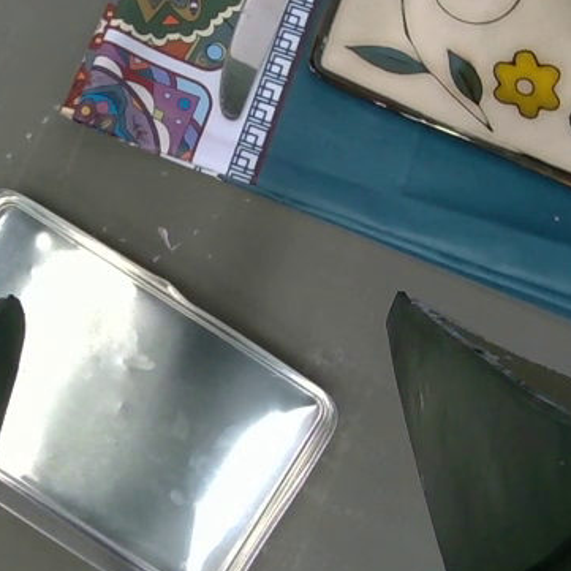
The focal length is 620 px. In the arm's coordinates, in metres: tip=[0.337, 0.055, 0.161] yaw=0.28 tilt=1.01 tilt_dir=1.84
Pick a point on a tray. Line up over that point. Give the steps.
Tray: pixel (160, 442)
Going straight down, the gripper lands at: (203, 316)
Gap right in the picture: about -0.020 m
Gap up in the picture: about -0.058 m
Picture right, in the arm's axes = (cos(yaw), sin(yaw)) = (cos(0.28), sin(0.28)) = (0.961, 0.276)
Picture up, in the arm's axes = (-sin(yaw), cos(yaw)) = (-0.276, 0.961)
Move = gap right * picture right + gap up * picture up = -0.020 * (0.961, 0.276) + (-0.058) * (-0.276, 0.961) = (-0.003, -0.061) m
New position = tip + move = (0.337, 0.055) + (-0.003, -0.061) = (0.334, -0.006) m
Distance to move = sqrt((-0.003)^2 + (-0.061)^2) = 0.061 m
Lined up before the move (within 0.02 m)? 0.061 >= 0.02, so no
